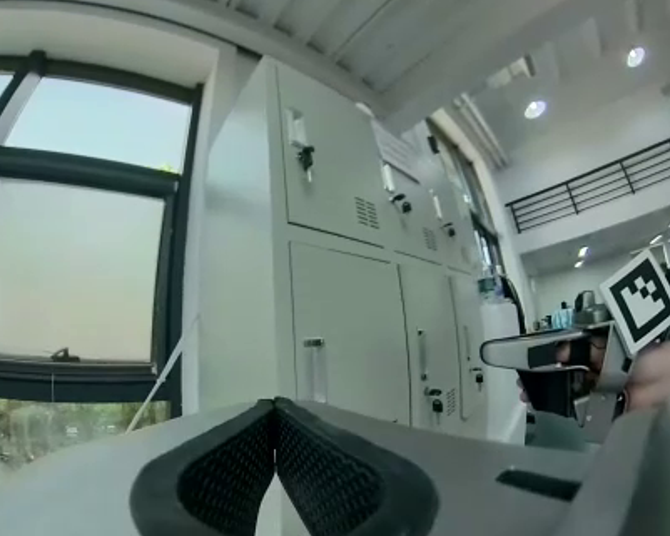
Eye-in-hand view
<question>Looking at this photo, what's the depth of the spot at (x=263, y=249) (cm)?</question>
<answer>38 centimeters.</answer>
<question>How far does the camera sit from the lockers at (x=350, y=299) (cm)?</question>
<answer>44 centimeters.</answer>
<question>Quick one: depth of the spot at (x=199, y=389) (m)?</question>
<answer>0.56 meters.</answer>
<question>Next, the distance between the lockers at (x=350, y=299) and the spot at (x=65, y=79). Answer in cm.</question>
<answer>173 centimeters.</answer>
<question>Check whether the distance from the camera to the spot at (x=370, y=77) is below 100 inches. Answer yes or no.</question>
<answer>Yes.</answer>
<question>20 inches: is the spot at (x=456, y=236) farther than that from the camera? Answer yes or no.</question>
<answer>Yes.</answer>
